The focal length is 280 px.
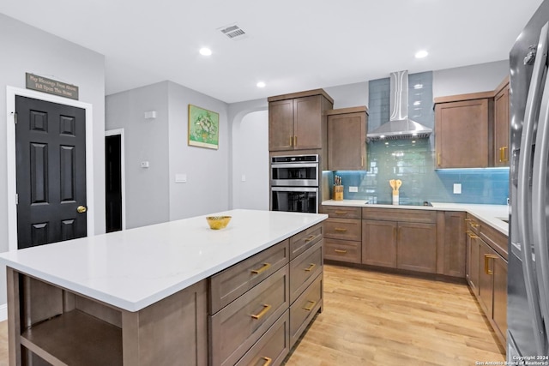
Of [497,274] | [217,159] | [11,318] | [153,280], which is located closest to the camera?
[153,280]

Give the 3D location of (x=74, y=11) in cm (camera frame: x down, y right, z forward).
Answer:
(-150, -175, 246)

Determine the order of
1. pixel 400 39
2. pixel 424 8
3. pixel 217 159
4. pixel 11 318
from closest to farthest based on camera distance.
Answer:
pixel 11 318, pixel 424 8, pixel 400 39, pixel 217 159

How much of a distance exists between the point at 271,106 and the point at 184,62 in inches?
54.9

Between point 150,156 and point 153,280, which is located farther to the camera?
point 150,156

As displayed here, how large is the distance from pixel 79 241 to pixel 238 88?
11.8 feet

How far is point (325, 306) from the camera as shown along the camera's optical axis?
8.69 ft

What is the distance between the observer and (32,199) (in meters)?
2.68

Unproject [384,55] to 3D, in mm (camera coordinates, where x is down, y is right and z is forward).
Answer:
(-1491, 1286, 3291)

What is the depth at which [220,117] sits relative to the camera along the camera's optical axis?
17.2 feet

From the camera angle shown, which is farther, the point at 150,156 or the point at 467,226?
the point at 150,156

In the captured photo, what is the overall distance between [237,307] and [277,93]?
4186 mm

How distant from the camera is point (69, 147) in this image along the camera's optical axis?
298 cm

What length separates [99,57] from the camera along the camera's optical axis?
10.8 feet

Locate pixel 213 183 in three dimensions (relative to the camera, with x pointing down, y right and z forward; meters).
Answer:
(0.00, -1.10, 5.08)

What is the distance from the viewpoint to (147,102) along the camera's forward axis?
14.4ft

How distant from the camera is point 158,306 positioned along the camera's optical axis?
0.89 metres

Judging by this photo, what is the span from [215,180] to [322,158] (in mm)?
2126

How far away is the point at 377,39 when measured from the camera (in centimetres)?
291

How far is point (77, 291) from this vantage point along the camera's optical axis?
92cm

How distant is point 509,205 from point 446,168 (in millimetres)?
2668

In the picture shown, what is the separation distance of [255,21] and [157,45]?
1.21 meters

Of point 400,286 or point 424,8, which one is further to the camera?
point 400,286
